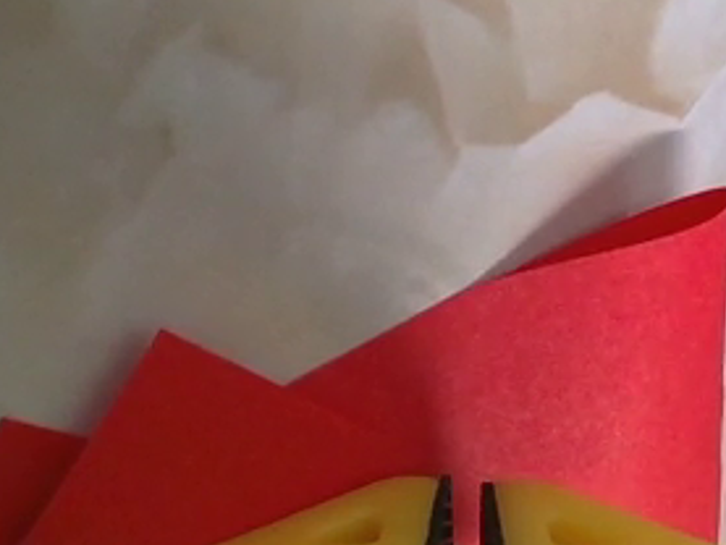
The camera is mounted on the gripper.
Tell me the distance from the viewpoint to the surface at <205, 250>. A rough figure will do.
Roughly 3 in.
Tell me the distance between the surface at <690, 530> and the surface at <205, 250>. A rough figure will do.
Estimated: 3 in.
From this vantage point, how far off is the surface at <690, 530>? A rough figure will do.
About 5 in from the camera.
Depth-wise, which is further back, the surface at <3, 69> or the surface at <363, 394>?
My answer is the surface at <363, 394>.
